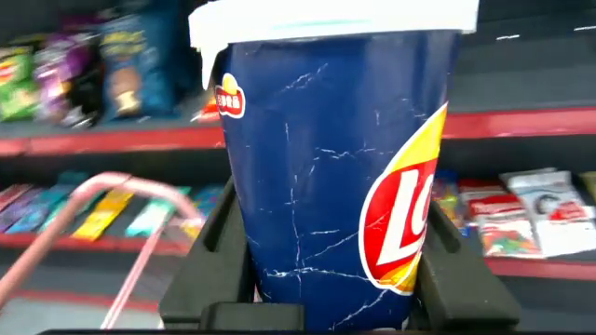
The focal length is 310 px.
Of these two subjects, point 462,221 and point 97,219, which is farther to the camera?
point 97,219

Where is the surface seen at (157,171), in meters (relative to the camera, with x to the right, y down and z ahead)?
(-0.529, -0.003, 1.129)

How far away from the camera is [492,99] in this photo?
1.639ft

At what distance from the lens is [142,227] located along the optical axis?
3.093ft

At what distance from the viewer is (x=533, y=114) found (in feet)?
1.52

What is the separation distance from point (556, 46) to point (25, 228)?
1.71 metres

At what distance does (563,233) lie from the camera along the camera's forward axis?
713mm

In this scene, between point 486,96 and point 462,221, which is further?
point 462,221

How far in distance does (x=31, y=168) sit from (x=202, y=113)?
1.12 m

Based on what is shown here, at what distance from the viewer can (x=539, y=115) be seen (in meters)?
0.46

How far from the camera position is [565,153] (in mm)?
842

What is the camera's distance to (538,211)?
2.457 feet

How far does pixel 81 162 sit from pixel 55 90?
0.59 metres

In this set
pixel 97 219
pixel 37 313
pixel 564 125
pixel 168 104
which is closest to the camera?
pixel 564 125

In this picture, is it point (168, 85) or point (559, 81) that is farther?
point (168, 85)

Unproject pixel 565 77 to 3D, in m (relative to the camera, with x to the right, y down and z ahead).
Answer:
(0.463, -0.165, 0.525)

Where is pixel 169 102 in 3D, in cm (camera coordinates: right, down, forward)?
(-29.2, -15.7, 68.0)

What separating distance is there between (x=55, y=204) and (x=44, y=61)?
2.201 ft

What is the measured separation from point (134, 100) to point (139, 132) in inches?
2.92

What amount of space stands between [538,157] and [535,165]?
0.03m

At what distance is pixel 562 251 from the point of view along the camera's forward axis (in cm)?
70.4

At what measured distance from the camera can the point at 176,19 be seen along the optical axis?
71.0 centimetres

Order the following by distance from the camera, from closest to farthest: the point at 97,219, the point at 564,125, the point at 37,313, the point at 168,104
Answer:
the point at 564,125 < the point at 168,104 < the point at 97,219 < the point at 37,313
